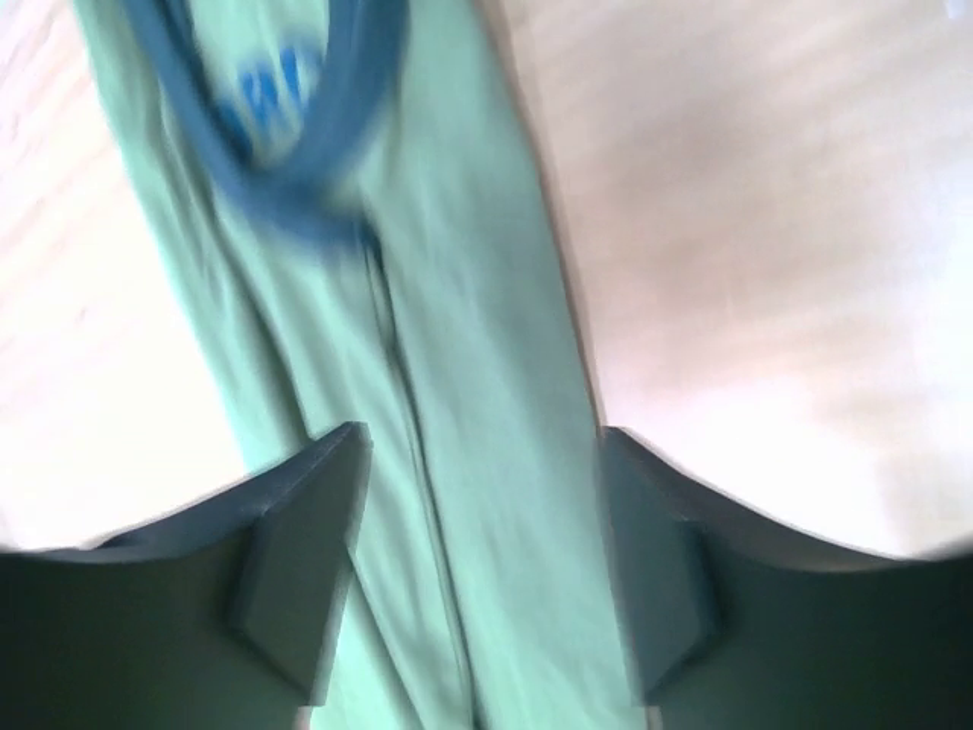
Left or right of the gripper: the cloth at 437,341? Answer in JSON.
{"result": "left"}
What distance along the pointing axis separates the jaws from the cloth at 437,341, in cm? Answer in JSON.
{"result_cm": 7.6}
